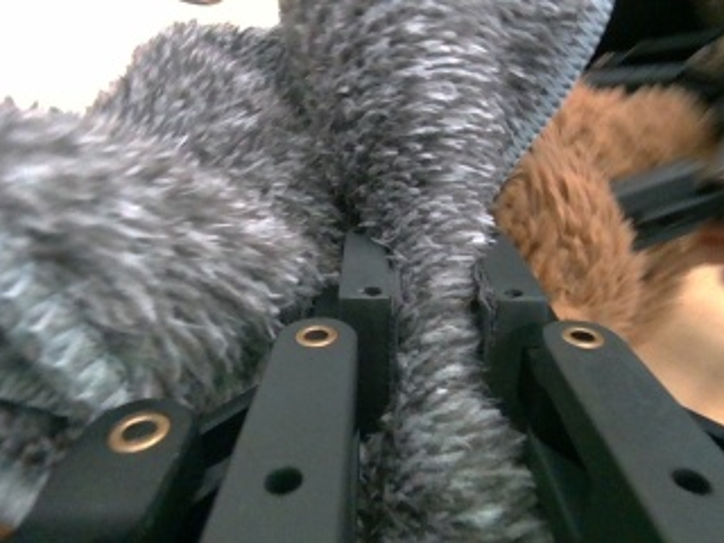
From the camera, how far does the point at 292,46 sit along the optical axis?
0.386 ft

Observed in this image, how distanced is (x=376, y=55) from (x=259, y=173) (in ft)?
0.132

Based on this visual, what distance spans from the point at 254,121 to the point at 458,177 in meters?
0.057

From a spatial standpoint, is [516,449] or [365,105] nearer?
[516,449]

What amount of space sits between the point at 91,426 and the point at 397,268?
0.057 m

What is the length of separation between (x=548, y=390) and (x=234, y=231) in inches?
2.62

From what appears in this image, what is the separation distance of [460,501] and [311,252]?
0.198 feet

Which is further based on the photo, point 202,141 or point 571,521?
point 202,141

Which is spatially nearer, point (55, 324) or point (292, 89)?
point (55, 324)

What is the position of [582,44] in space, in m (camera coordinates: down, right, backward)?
(-0.051, 0.049, -0.106)

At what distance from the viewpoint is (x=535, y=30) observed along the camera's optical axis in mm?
104

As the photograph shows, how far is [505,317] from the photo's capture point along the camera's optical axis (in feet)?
0.265

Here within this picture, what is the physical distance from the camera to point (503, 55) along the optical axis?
4.03 inches

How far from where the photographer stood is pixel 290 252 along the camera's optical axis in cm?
10.5

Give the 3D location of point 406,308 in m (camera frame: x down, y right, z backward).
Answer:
(0.007, 0.009, -0.094)

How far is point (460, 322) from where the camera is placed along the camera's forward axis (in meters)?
0.090

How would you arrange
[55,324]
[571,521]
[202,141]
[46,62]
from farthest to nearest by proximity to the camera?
[46,62], [202,141], [55,324], [571,521]

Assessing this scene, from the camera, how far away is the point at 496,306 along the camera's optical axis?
0.080 metres

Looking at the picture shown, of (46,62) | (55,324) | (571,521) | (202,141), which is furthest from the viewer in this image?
(46,62)

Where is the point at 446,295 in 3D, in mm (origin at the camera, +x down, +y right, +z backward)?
(4, 16, -92)

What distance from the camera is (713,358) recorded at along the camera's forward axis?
0.876 feet

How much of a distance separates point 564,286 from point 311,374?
9.5 centimetres

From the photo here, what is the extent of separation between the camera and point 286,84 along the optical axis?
0.130 m
